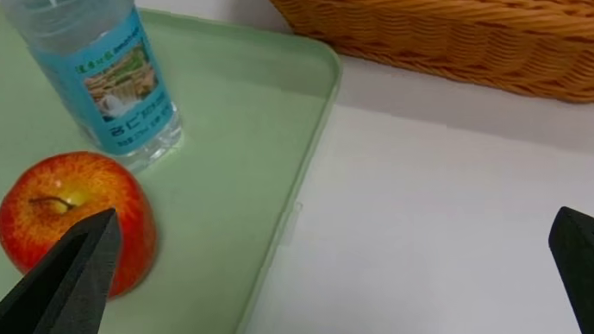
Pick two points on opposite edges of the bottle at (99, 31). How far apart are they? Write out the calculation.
True span ≈ 5.7 cm
Opposite edges: (43, 69), (135, 9)
Span in the image = sqrt((135 - 43)^2 + (69 - 9)^2) = 110 px
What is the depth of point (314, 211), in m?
0.348
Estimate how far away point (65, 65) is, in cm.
28.4
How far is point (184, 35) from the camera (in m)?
0.428
